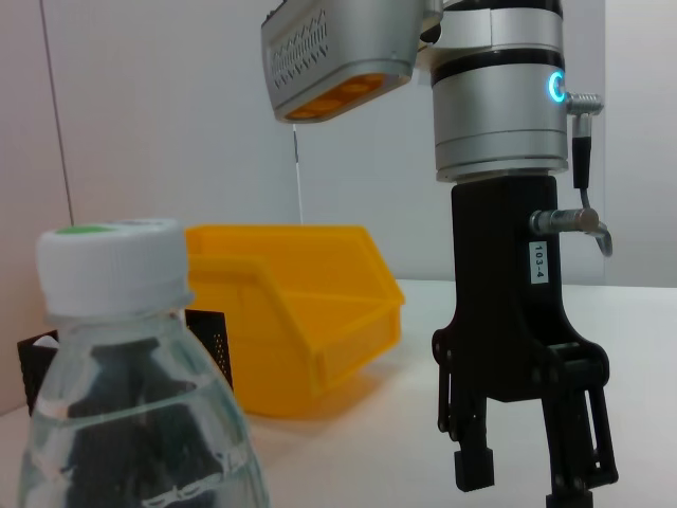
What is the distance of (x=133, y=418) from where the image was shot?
139mm

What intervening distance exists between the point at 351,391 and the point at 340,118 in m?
0.472

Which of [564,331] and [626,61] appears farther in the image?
[626,61]

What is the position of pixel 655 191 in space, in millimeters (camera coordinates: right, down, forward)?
(1054, -214, 2118)

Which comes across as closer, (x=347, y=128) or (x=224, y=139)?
(x=224, y=139)

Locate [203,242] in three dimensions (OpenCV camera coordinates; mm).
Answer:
(-122, -13, 619)

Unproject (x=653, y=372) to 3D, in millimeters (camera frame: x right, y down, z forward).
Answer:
(246, 88, 497)

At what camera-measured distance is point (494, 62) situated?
236 millimetres

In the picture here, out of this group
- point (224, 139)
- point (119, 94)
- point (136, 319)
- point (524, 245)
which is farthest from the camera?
point (224, 139)

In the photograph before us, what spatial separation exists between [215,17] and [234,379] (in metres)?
0.465

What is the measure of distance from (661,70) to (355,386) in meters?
1.970

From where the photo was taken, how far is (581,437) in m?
0.241

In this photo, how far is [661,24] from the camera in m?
2.031

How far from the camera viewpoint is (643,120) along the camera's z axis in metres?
2.095

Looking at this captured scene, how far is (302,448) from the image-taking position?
0.420m

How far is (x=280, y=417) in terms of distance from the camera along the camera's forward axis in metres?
0.467

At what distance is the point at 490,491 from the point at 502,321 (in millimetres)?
148

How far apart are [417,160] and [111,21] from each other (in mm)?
407

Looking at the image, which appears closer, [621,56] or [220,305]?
[220,305]

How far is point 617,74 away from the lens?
2.103m

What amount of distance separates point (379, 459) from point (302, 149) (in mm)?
584

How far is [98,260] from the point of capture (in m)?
0.132

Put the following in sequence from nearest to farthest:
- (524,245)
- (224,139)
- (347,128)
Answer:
(524,245)
(224,139)
(347,128)
